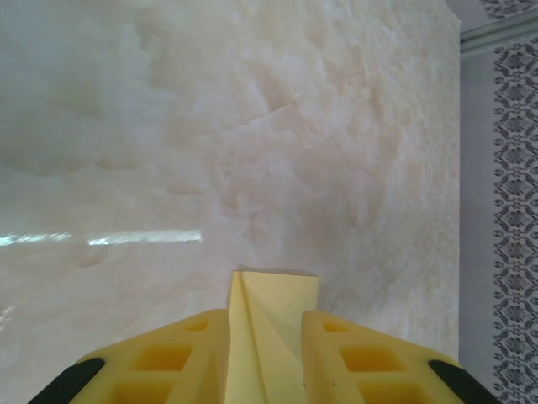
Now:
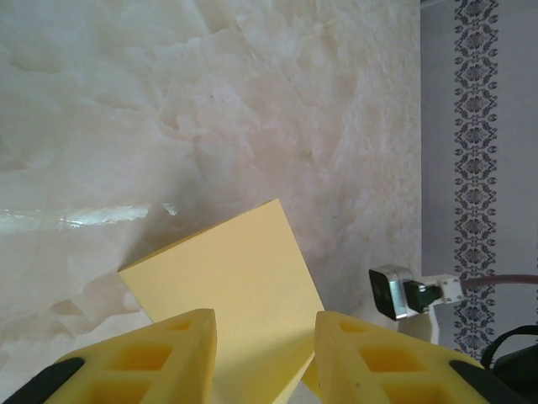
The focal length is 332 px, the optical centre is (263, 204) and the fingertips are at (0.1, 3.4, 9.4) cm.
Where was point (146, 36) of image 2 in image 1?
[214, 123]
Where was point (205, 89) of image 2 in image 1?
[263, 167]
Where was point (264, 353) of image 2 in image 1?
out of view
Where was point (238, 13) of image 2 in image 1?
[296, 90]
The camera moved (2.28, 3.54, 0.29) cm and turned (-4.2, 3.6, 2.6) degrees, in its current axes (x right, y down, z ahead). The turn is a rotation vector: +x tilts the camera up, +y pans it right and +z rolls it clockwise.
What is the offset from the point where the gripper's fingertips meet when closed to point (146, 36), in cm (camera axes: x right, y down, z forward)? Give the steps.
In image 1: (214, 123)
Lens distortion: small
With the camera's turn undone = (214, 123) rotated by (4.2, -3.6, -2.6) degrees = (187, 98)
Parallax in y = 98 − 36 = 62 px
Pixels from centre = 98 − 204 = -106 px
Depth = (focal length × move down − pixels from centre × move ahead) / parallax = (332 × 3.54 − (-106) × 0.29) / 62 = (1175.28 − (-30.74)) / 62 = 1206.02 / 62 = 19.5 cm
Right of the camera = (x − centre x) × depth / focal length = (146 − 263) × 19.5 / 332 = -6.9 cm
Down from the camera = (y − centre y) × depth / focal length = (36 − 204) × 19.5 / 332 = -9.9 cm
Offset = (right, down, depth) − fingertips = (-6.9, -9.9, 19.5) − (0.1, 3.4, 9.4) = (-7.0, -13.3, 10.1) cm
Between the fingers? no
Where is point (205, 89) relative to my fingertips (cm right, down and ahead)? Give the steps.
In image 1: (263, 167)
Lens distortion: small
With the camera's turn undone = (263, 167) rotated by (4.2, -3.6, -2.6) degrees = (240, 143)
Parallax in y = 143 − 89 = 54 px
Pixels from centre = 143 − 204 = -61 px
Depth = (focal length × move down − pixels from centre × move ahead) / parallax = (332 × 3.54 − (-61) × 0.29) / 54 = (1175.28 − (-17.69)) / 54 = 1192.97 / 54 = 22.1 cm
Right of the camera = (x − centre x) × depth / focal length = (205 − 263) × 22.1 / 332 = -3.9 cm
Down from the camera = (y − centre y) × depth / focal length = (89 − 204) × 22.1 / 332 = -7.7 cm
Offset = (right, down, depth) − fingertips = (-3.9, -7.7, 22.1) − (0.1, 3.4, 9.4) = (-4.0, -11.1, 12.7) cm
Between the fingers? no
